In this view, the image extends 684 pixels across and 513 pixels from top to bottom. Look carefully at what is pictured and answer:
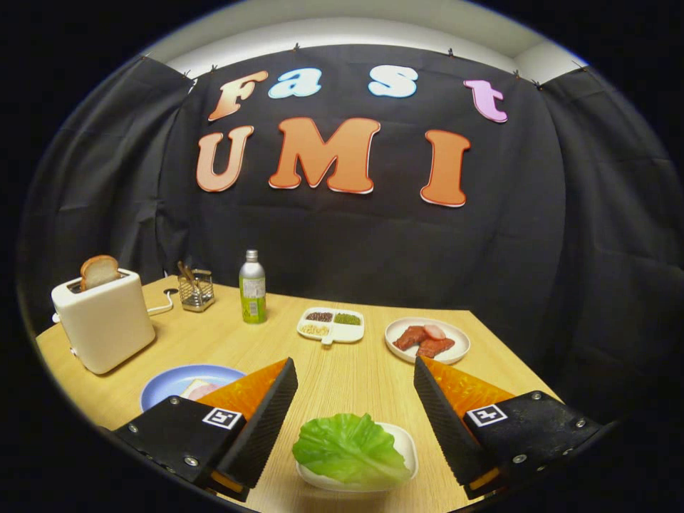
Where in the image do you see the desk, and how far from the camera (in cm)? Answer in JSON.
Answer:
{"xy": [335, 370], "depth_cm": 37.1}

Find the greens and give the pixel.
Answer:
[350,449]

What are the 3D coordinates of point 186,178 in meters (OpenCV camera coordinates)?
(-0.744, -0.431, 0.869)

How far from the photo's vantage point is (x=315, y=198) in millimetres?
746

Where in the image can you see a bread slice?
[99, 271]

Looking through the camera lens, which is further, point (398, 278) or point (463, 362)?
point (398, 278)

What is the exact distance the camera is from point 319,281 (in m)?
0.799

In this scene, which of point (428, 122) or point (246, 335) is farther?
point (428, 122)

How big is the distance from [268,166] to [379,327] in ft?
2.304

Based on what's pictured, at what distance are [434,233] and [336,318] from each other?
43.4 cm

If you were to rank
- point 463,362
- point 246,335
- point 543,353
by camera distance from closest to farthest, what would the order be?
point 463,362, point 246,335, point 543,353

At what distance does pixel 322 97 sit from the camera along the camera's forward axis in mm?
665

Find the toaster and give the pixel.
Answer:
(104, 324)

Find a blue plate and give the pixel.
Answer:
(168, 385)

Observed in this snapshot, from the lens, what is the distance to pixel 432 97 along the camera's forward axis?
1.989 feet

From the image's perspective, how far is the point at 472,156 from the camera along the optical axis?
24.96 inches

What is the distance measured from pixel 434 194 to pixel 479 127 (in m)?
0.372

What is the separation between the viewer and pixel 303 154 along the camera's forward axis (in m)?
0.714

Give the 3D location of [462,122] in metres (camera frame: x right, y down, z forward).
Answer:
(0.410, -0.551, 0.612)

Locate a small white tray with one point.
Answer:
(408, 447)

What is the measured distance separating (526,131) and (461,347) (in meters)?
0.940

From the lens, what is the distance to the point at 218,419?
0.057 meters

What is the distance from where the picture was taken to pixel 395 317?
61.0 cm
